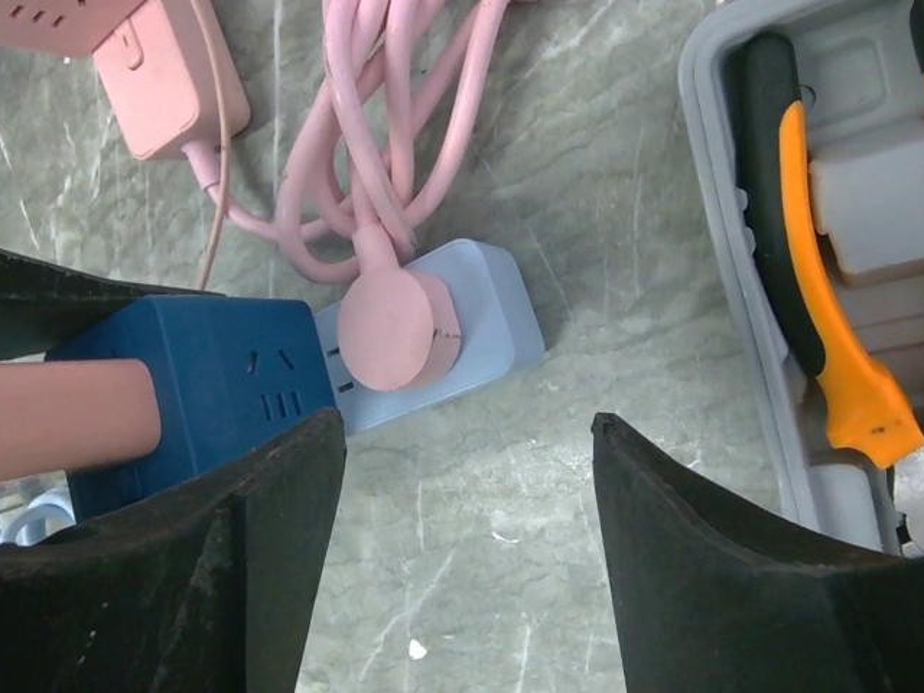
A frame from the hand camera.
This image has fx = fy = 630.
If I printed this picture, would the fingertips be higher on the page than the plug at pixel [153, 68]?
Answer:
No.
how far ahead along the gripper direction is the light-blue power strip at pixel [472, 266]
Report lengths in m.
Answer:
The light-blue power strip at pixel [472, 266]: 0.054 metres.
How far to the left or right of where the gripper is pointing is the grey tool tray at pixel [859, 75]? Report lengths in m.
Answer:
0.097 metres to the right, more or less.
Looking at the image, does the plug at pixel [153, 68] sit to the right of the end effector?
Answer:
No
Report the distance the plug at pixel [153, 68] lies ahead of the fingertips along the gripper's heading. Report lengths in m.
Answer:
Approximately 0.138 metres.
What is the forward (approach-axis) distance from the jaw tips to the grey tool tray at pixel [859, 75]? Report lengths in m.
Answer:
0.068 metres along the approach axis.
